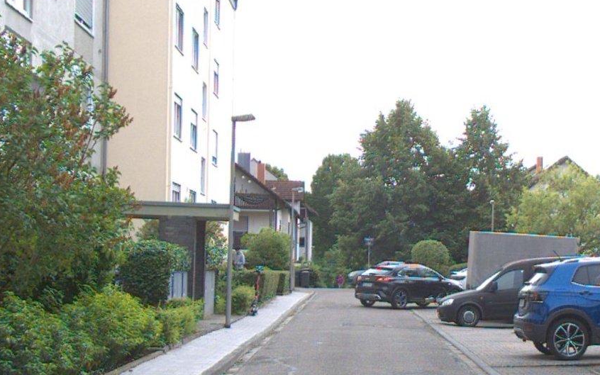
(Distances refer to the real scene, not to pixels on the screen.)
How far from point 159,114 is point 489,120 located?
4017 centimetres

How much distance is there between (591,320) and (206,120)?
2955cm

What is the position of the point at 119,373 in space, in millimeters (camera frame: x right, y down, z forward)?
(-2179, 2150, 13882)

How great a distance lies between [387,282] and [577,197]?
19.5 metres

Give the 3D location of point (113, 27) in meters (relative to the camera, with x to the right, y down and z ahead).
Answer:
(-5.73, -4.69, 36.20)

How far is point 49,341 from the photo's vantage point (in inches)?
433

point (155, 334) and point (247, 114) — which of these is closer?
point (155, 334)

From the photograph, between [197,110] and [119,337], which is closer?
[119,337]

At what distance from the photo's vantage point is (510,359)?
18127 mm

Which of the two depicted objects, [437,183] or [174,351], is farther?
[437,183]

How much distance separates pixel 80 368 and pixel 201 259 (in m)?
15.1

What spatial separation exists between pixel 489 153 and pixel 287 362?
54.9 meters

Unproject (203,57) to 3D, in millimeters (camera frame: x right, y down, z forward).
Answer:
(-3678, -4735, 44525)

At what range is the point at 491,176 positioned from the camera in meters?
69.8

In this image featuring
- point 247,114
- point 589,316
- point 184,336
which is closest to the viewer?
point 589,316

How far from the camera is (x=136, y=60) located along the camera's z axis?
118 ft

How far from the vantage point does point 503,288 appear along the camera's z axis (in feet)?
98.5

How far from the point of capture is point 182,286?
24.6 metres

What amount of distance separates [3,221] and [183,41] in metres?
27.7

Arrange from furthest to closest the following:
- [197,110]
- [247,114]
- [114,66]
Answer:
[197,110] > [114,66] > [247,114]

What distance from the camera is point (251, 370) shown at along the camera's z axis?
54.3 feet

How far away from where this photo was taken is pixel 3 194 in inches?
471

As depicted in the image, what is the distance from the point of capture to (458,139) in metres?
73.3
